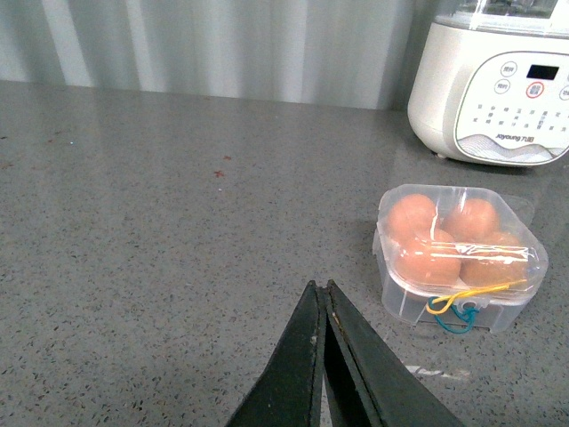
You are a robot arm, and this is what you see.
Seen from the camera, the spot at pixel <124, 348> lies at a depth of 21.9 centimetres.
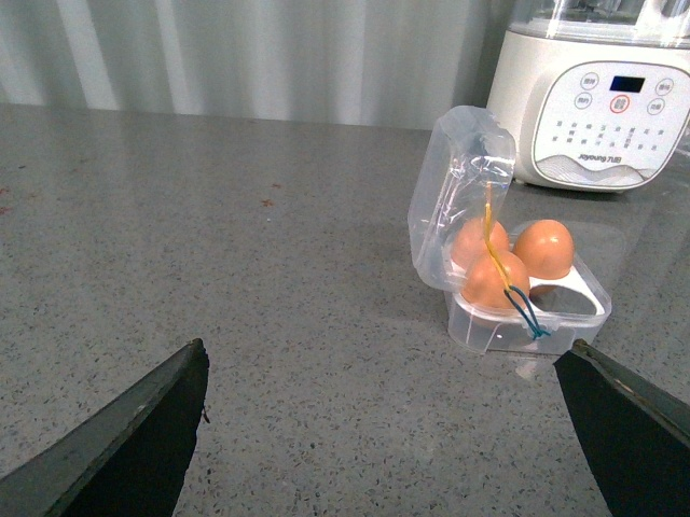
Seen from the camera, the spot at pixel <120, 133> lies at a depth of 66.4 centimetres.
